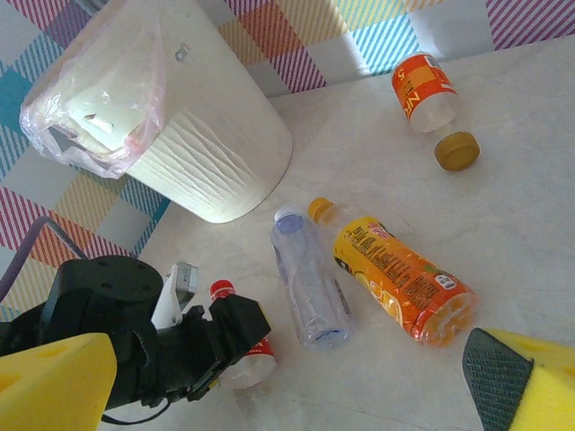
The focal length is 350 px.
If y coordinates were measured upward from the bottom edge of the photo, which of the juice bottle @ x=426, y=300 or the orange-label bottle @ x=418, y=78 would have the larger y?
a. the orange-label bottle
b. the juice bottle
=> a. the orange-label bottle
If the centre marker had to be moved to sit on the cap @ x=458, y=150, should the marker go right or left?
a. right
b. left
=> a. right
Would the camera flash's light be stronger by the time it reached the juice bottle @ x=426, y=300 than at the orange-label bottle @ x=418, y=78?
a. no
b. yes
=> b. yes
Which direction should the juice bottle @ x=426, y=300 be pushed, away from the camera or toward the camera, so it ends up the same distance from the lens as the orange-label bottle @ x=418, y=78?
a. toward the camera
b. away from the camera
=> b. away from the camera
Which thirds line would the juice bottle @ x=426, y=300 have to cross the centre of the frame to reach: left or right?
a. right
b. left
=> b. left
